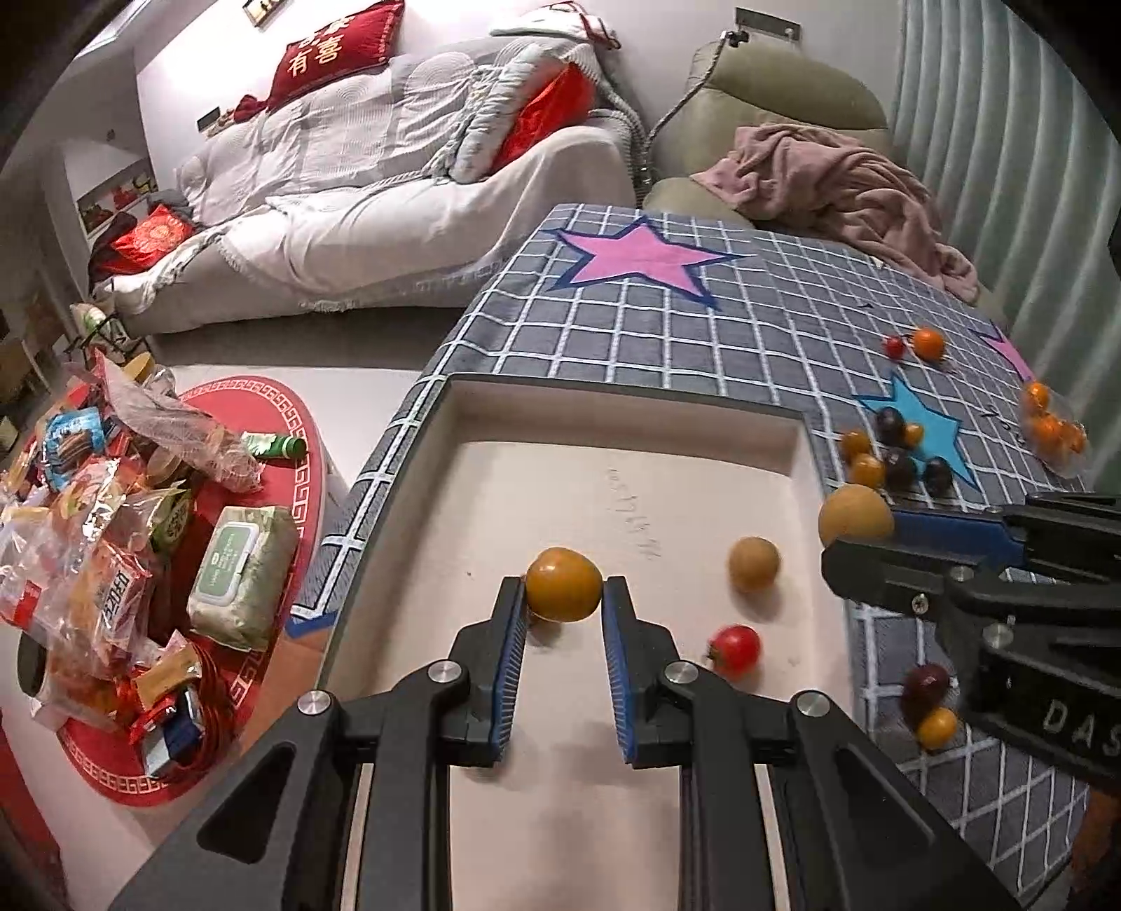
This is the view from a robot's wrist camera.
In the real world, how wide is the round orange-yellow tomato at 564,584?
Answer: 21 mm
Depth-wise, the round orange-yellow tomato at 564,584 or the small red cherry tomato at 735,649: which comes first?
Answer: the round orange-yellow tomato
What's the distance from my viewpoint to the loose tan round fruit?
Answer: 171 mm
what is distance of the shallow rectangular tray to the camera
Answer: 234 mm
